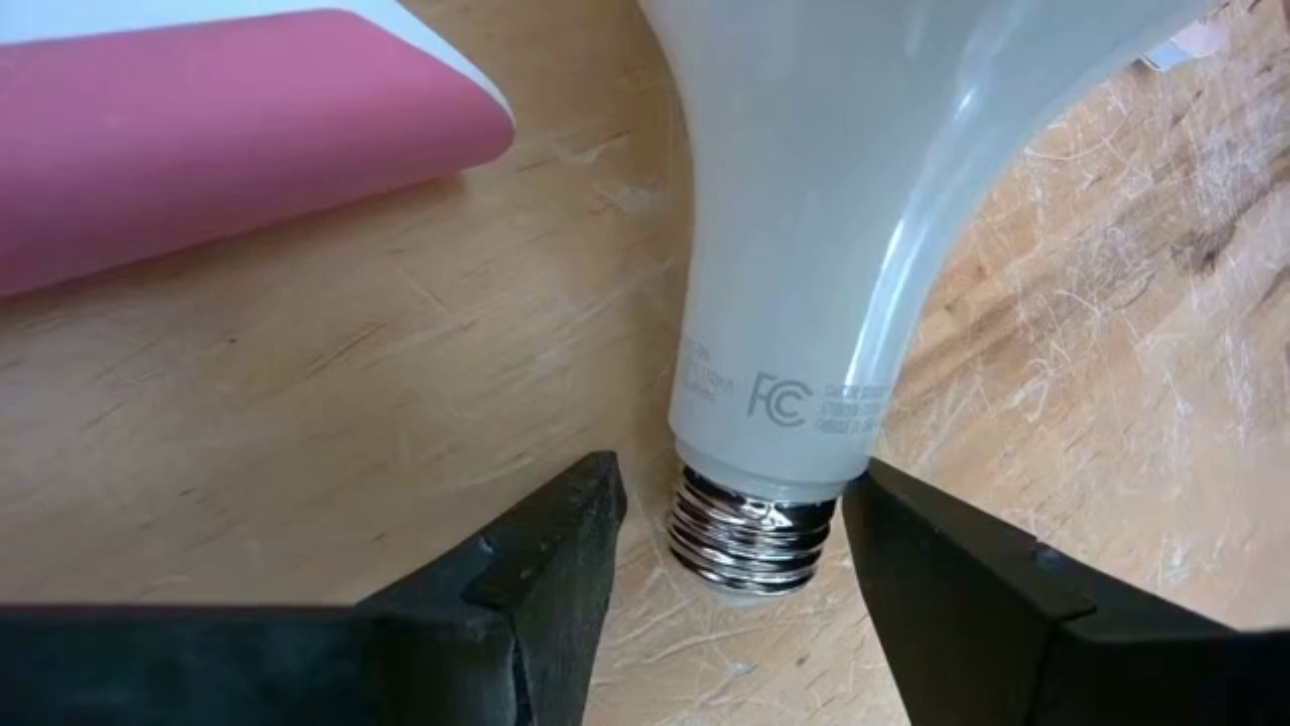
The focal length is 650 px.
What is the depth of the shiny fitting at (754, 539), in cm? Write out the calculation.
Actual size ≈ 2.4 cm
Edge pixels: (670, 520), (820, 555)
Size in the image = sqrt((820 - 670)^2 + (555 - 520)^2) = 154 px
Distance from the camera = focal length * actual size / size in the image = 650 * 2.4 / 154 = 10.1 cm
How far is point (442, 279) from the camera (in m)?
0.10
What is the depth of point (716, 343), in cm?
9.2
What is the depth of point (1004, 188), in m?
0.16
